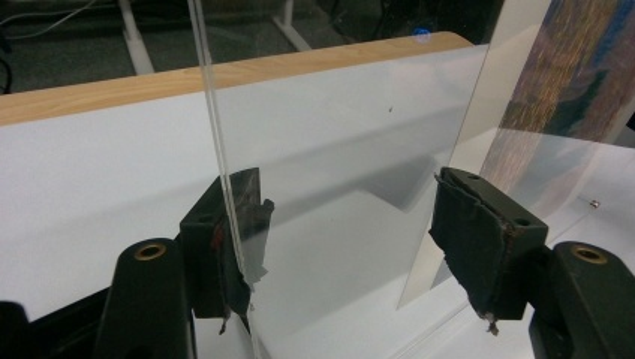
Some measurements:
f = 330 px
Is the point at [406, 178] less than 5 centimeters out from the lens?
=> no
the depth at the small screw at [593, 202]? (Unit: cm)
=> Maybe 31.8 centimeters.
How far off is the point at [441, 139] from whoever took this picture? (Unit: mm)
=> About 103 millimeters.
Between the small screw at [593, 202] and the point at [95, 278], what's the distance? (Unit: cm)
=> It comes to 42.9 centimeters.
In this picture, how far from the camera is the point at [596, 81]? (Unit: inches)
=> Estimated at 6.4 inches.
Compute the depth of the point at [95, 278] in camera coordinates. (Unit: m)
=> Roughly 0.200 meters from the viewpoint.
